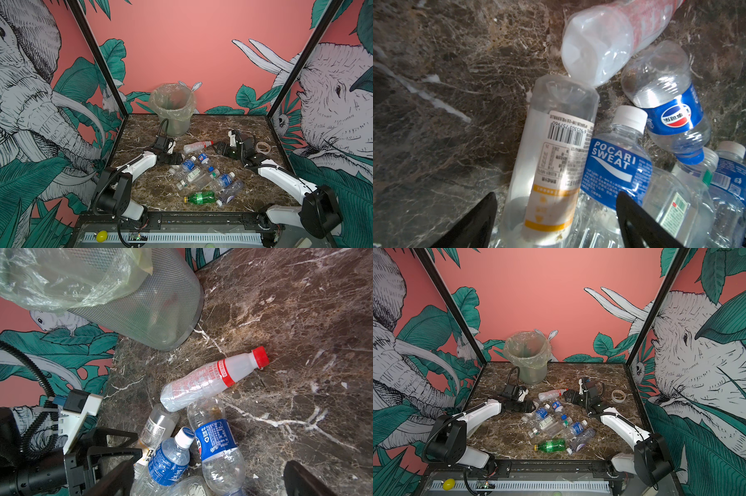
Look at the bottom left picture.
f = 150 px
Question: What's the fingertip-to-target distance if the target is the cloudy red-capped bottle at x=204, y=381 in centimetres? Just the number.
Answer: 17

